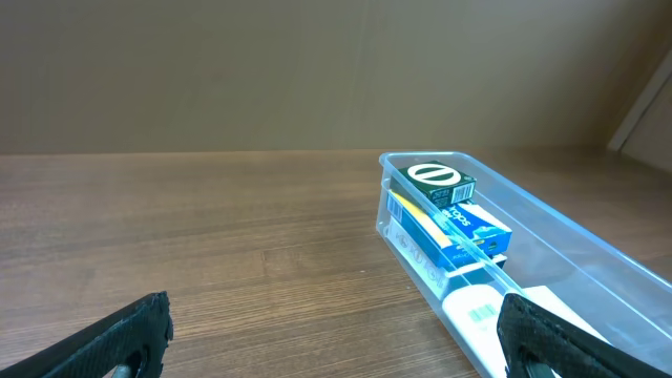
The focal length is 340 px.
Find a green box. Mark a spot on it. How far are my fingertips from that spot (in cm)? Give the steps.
Where the fingertips would meet: pixel (333, 310), depth ≈ 9.5 cm
Green box: pixel (442, 183), depth ≈ 35.3 cm
Forward = object depth - fingertip depth = 35.3 - 9.5 = 25.8 cm
Right of the fingertips ≈ 11.0 cm
Down from the fingertips ≈ -4.1 cm
Distance = √(forward² + right² + down²) = √(25.8² + 11.0² + (-4.1)²) = 28.3 cm
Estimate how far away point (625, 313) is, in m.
0.280
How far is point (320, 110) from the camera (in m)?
0.614
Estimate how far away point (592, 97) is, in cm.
81.3
